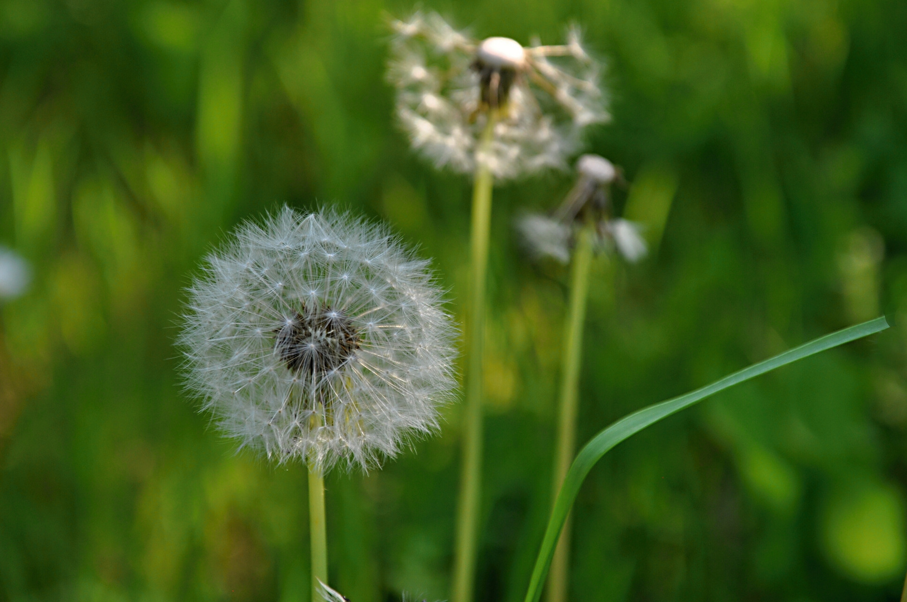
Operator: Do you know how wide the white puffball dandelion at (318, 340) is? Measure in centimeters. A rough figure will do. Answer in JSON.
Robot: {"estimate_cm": 5}
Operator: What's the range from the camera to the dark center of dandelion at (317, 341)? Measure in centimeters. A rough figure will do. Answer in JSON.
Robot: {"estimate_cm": 19}
